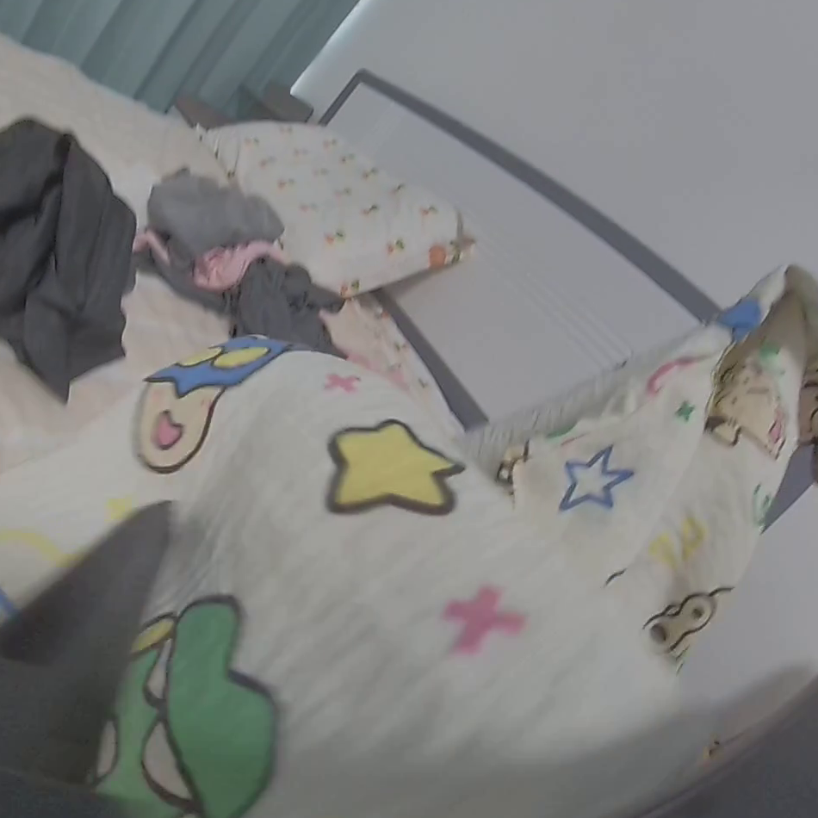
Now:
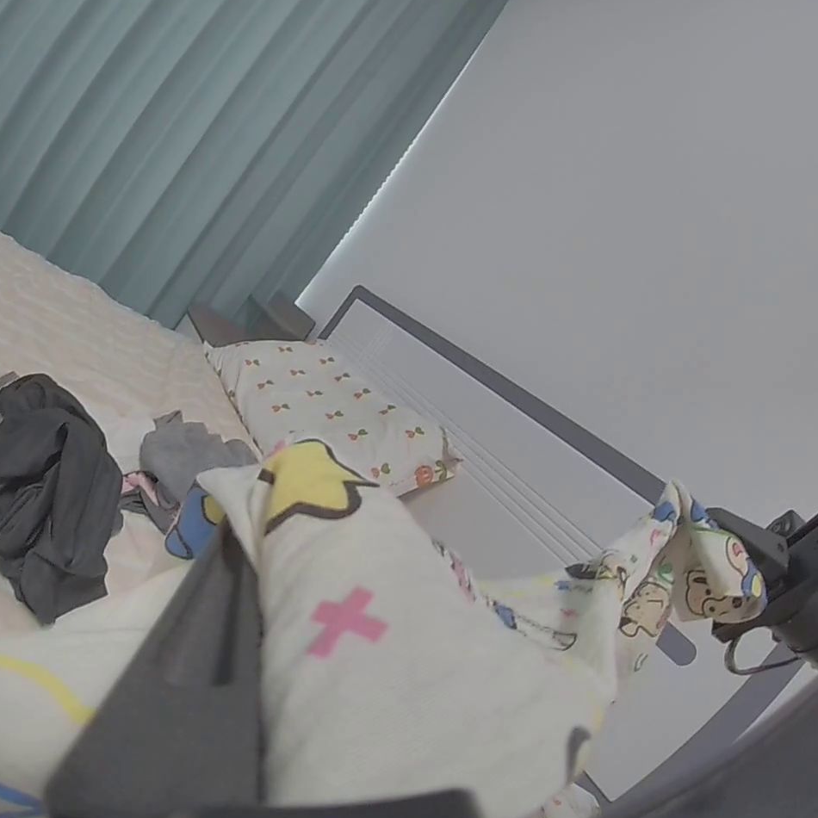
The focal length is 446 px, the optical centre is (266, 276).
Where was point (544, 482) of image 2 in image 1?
[562, 268]
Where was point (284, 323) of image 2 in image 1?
[280, 110]
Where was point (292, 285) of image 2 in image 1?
[286, 72]
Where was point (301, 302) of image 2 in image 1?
[297, 90]
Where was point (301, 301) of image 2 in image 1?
[297, 89]
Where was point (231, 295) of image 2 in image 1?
[220, 84]
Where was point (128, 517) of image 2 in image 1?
[141, 277]
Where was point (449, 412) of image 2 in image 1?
[462, 194]
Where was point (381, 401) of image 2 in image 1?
[390, 181]
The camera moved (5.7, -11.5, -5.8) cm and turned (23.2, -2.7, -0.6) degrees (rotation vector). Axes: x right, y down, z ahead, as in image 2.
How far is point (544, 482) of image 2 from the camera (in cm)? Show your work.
Match in image 1: (562, 268)
Lens distortion: too large to triangulate
Estimated depth ≈ 72.2 cm
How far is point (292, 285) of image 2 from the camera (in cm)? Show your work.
Match in image 1: (286, 72)
Lens distortion: too large to triangulate
Estimated depth ≈ 182.1 cm
